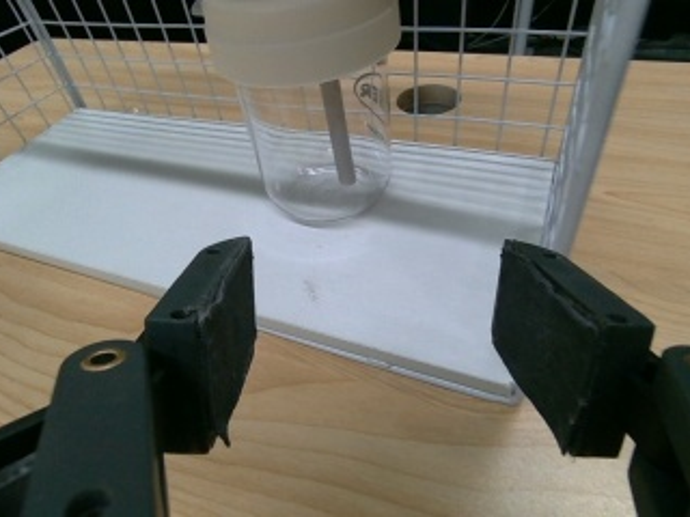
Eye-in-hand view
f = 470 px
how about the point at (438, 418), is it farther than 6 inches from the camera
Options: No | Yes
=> Yes
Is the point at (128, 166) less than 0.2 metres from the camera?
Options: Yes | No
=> No
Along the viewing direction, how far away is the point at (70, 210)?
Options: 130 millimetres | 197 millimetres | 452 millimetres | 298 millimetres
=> 298 millimetres
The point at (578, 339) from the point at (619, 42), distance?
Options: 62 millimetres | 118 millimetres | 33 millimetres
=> 62 millimetres
